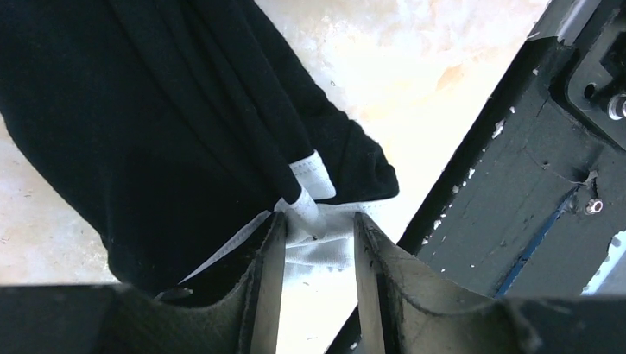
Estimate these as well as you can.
How far from the camera would you say the point at (388, 62) is?
A: 6 in
B: 57 in
C: 27 in
D: 13 in
Answer: A
Estimate how far from the lens the point at (9, 222) is.
A: 3 in
B: 5 in
Answer: B
how far the point at (508, 277) from the point at (222, 124)
A: 3 in
B: 5 in
C: 7 in
Answer: C
